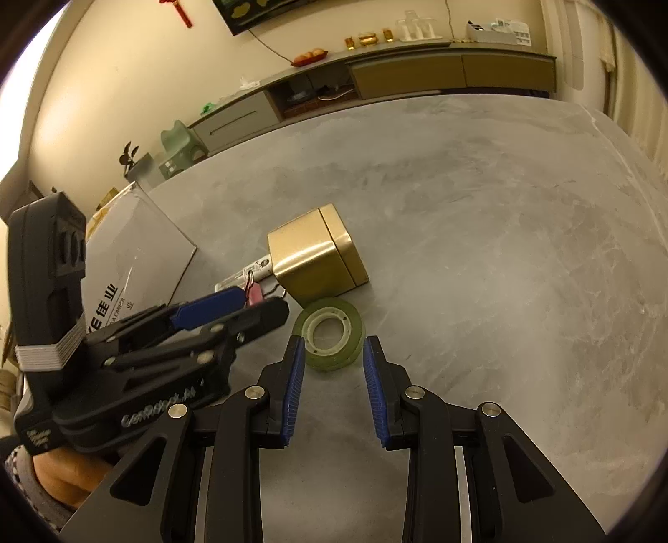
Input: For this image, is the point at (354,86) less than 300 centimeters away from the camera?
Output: Yes
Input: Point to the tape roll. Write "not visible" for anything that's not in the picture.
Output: (330,332)
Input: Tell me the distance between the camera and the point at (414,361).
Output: Around 14.2 centimeters
